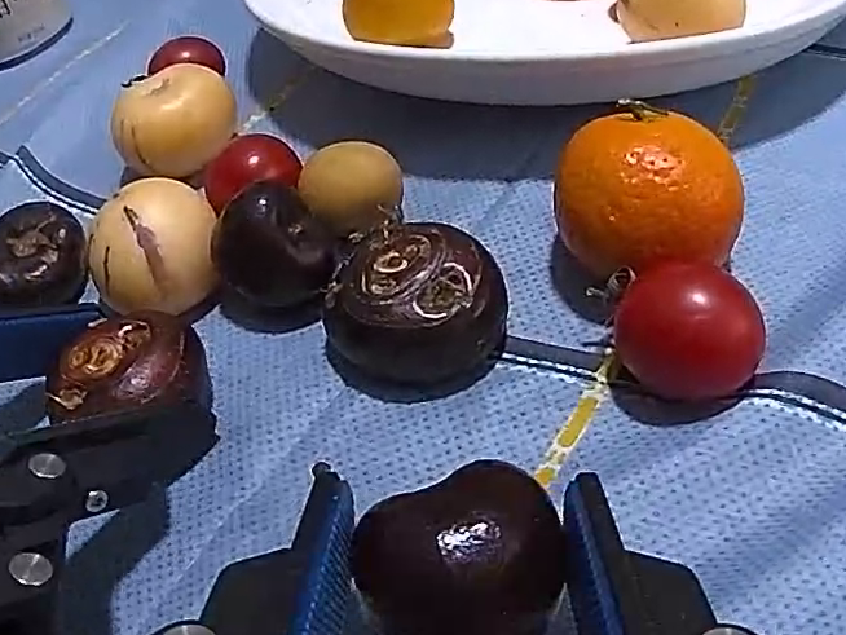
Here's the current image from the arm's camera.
Q: depth check: the smooth dark purple fruit near (465, 560) vs the white plate, which is farther
A: white plate
Q: How much jaw opening does the tomato near (687, 327) require? Report lengths in centimetres. Leave out the unit.
A: 3.1
